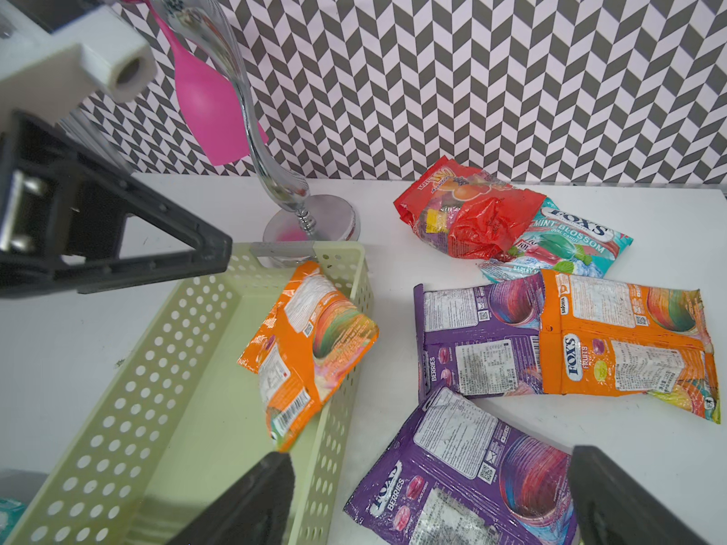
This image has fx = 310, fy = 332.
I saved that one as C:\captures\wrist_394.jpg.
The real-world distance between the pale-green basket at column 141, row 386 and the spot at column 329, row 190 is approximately 0.377 metres.
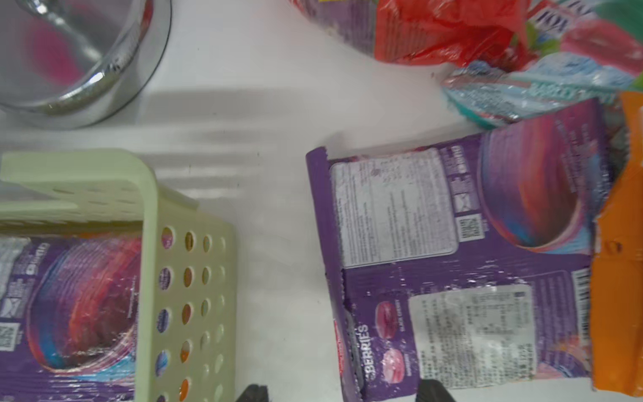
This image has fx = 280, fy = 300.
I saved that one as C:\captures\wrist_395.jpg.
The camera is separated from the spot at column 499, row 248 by 0.151 metres.
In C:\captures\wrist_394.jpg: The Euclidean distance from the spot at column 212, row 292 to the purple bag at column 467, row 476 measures 0.345 metres.
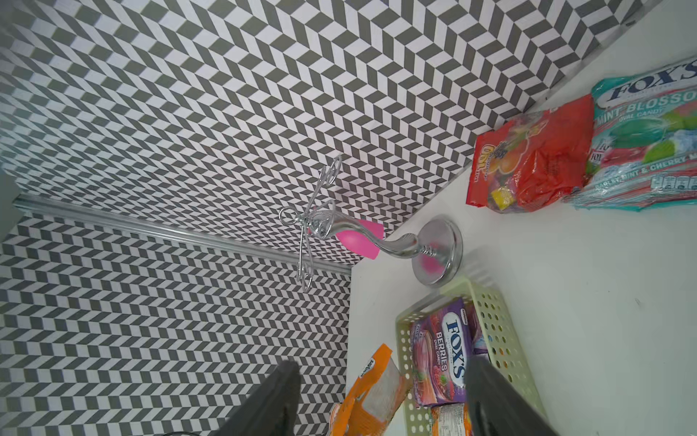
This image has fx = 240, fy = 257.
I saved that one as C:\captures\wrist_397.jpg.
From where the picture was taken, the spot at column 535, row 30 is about 0.338 metres away.
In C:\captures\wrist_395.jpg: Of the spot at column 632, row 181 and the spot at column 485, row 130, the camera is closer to the spot at column 632, row 181.
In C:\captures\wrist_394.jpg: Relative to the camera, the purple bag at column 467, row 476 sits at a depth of 0.251 metres.
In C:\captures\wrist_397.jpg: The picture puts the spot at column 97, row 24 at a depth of 0.341 metres.
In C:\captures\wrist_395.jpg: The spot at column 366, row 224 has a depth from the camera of 0.162 metres.
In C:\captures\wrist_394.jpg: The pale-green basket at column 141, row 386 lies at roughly 0.328 metres from the camera.
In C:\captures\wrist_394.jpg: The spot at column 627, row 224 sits 0.389 metres from the camera.
